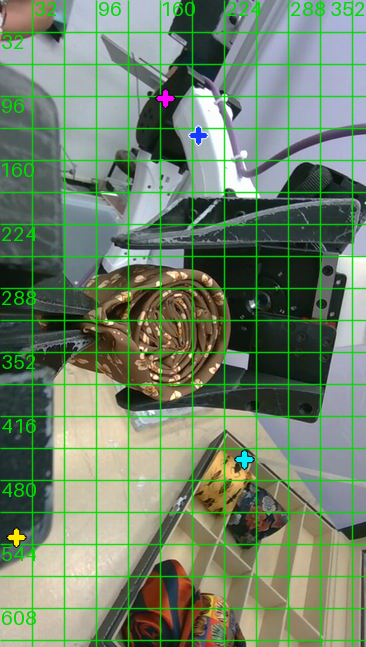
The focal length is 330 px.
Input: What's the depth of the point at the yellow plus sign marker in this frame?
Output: about 3.0 centimeters
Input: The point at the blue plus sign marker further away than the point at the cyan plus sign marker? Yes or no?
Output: no
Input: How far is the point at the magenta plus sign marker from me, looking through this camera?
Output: about 42.3 centimeters
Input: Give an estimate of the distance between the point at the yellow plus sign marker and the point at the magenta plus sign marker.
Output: about 50.5 centimeters
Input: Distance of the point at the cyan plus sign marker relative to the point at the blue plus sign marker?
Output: about 49.9 centimeters
